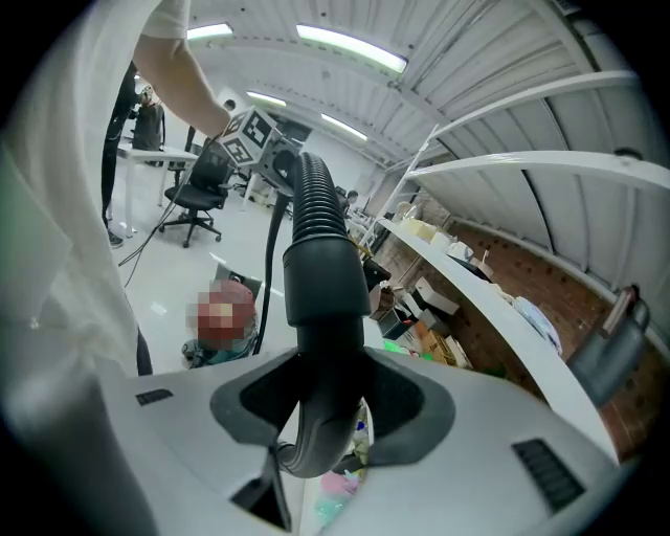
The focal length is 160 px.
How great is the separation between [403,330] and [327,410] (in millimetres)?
657

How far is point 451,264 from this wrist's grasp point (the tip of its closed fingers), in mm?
461

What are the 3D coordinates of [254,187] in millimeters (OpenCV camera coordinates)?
(-1830, -1980, 3243)

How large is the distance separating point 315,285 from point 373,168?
6014 millimetres

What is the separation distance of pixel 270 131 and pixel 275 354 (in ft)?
1.13

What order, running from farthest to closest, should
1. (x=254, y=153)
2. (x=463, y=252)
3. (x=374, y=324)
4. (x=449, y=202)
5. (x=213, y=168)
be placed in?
(x=213, y=168) → (x=449, y=202) → (x=374, y=324) → (x=463, y=252) → (x=254, y=153)

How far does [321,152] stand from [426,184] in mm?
4947

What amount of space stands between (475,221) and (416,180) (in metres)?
0.56

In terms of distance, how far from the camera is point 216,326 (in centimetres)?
51.2

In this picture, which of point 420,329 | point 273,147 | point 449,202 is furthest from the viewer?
point 449,202

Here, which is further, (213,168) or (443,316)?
(213,168)

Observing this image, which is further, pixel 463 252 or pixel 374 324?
pixel 374 324

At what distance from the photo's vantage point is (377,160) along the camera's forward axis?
4.45 meters

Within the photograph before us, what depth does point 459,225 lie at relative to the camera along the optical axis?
1.18 m

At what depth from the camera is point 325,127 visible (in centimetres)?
396.4

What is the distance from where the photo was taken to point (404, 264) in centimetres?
176.1

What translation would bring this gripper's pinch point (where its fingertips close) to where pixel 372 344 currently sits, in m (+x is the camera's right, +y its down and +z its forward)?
(0.169, 0.246, 0.497)

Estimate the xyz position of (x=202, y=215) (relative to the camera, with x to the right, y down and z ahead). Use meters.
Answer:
(-1.688, -0.739, 1.643)

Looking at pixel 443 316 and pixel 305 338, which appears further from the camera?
pixel 443 316

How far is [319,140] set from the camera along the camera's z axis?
4.33m

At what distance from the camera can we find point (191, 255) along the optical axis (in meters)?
1.16

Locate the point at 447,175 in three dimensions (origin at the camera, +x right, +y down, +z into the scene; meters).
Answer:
(0.611, -0.515, 0.653)

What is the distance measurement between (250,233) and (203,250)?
2.709 feet

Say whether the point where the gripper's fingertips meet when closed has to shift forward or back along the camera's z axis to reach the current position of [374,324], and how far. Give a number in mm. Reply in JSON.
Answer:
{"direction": "forward", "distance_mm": 608}

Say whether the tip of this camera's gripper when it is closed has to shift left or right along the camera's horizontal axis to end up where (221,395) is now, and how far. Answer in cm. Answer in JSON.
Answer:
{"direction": "left", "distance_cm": 4.1}

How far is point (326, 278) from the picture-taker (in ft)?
0.29

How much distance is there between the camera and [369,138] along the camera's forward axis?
130.06 inches
